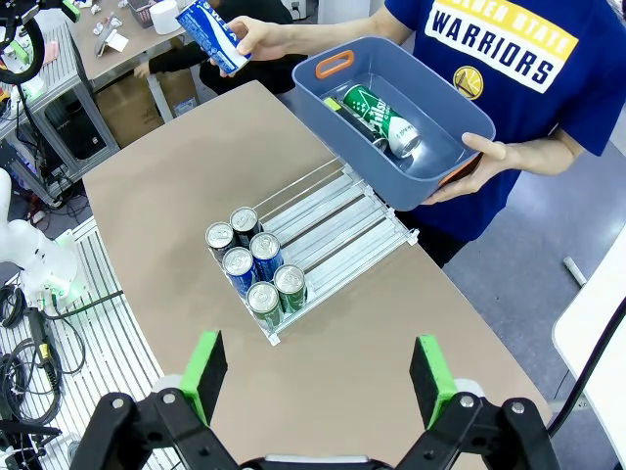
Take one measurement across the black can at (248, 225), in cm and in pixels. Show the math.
Real size ≈ 4.6 cm
Edges: (235, 232), (258, 221)
Size in the image = √((258 - 235)² + (232 - 221)²) = 25 px
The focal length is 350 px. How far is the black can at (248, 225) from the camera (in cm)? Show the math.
Depth = focal length · real size / size in the image = 350 · 4.6 / 25 = 64.4 cm
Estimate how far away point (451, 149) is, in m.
0.52
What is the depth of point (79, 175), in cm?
173.6
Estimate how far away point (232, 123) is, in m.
0.91
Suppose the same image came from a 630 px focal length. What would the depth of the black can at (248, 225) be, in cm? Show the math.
Depth = focal length · real size / size in the image = 630 · 4.6 / 25 = 115.9 cm
